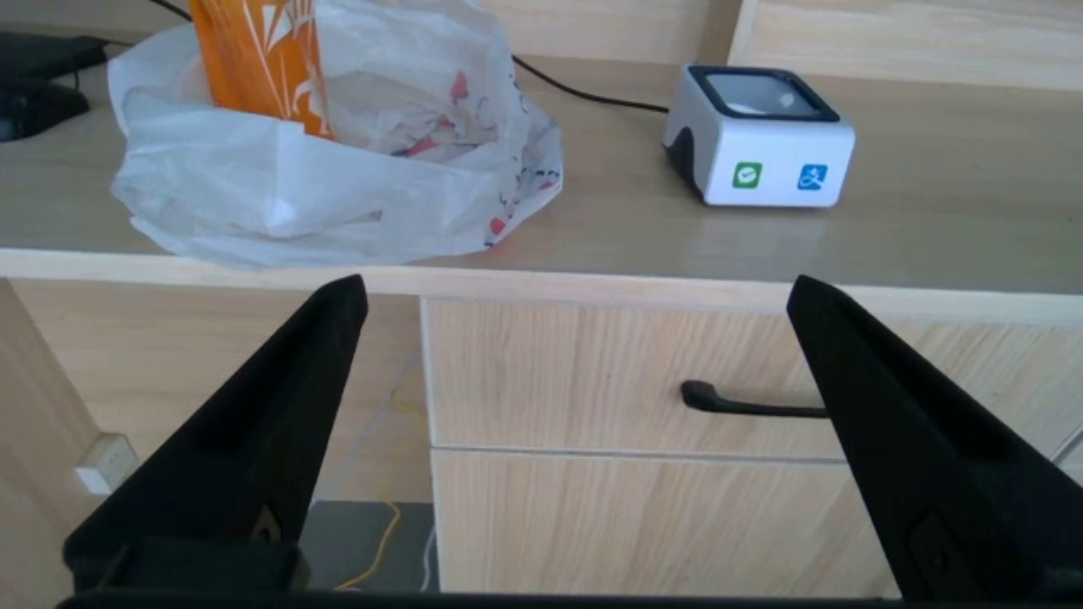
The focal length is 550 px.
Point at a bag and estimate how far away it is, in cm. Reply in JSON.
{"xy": [249, 193], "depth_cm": 24.0}
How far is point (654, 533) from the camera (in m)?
0.451
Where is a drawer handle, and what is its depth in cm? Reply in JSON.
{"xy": [701, 396], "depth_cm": 33.8}
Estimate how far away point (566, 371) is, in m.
0.338
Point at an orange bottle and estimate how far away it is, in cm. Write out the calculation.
Position in the image: (258, 32)
Endpoints: (209, 76), (318, 61)
Size in the image = √((318 − 209)² + (76 − 61)²) = 110 px
Actual size ≈ 5.6 cm
Distance = focal length × actual size / size in the image = 550 × 5.6 / 110 = 28.0 cm
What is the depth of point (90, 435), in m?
1.049
